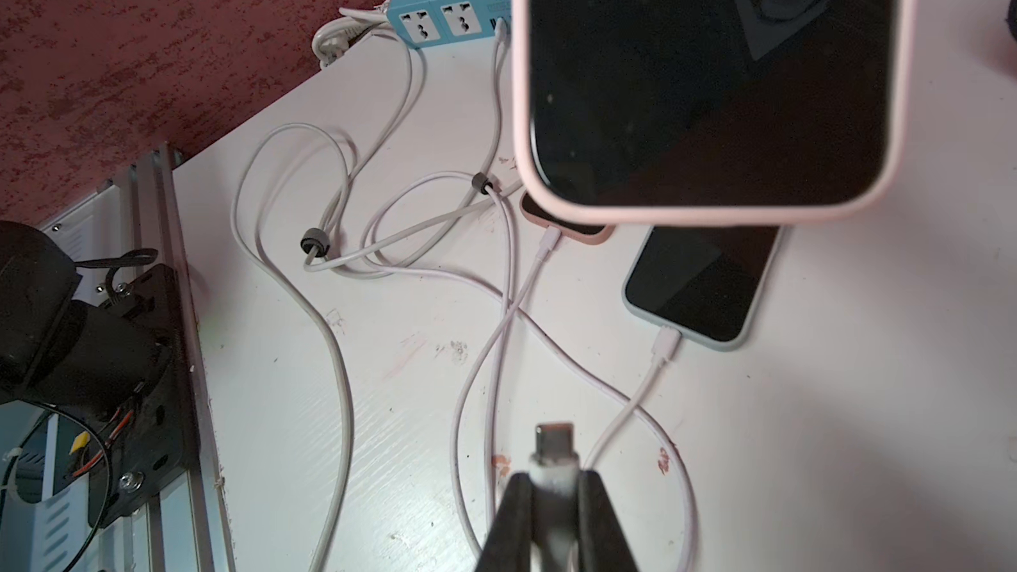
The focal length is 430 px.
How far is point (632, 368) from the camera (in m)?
0.254
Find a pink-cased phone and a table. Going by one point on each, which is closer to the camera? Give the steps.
Pink-cased phone: pixel (707, 43), depth ≈ 8.0 cm
Table: pixel (906, 441), depth ≈ 20.5 cm
Depths: 8.0 < 20.5
Answer: pink-cased phone
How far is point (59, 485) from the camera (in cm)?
30.9
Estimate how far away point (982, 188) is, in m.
0.255
